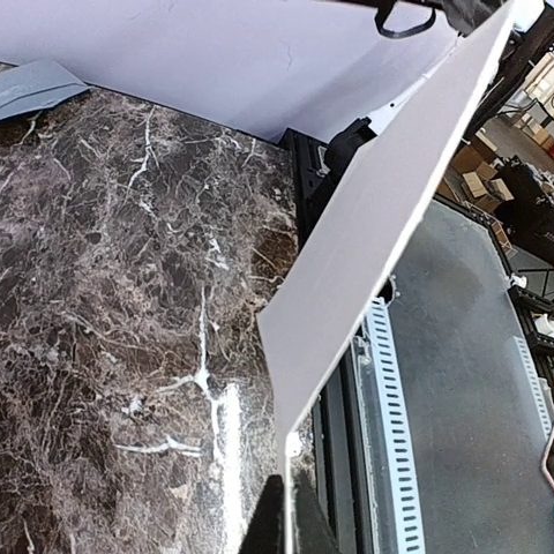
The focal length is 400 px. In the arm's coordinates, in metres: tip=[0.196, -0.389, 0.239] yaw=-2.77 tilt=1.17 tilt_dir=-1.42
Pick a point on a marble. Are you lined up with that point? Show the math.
Marble: pixel (107, 236)
Where the gripper would land if lowered straight down: (150, 525)
Error right in the picture ≈ -0.091 m
Error up in the picture ≈ 0.261 m
Picture right, in the arm's axes = (cos(yaw), sin(yaw)) = (cos(-2.77), sin(-2.77)) = (-0.932, -0.363)
Picture up, in the arm's axes = (-sin(yaw), cos(yaw)) = (0.363, -0.932)
Move = error right × picture right + error up × picture up = -0.091 × (-0.932, -0.363) + 0.261 × (0.363, -0.932) = (0.180, -0.210) m
Goal = tip + move = (0.196, -0.389) + (0.180, -0.210) = (0.376, -0.599) m
Length of the move = √(0.180² + (-0.210)²) = 0.277 m
Lined up (within 0.02 m)? 0.277 ≥ 0.02, so no
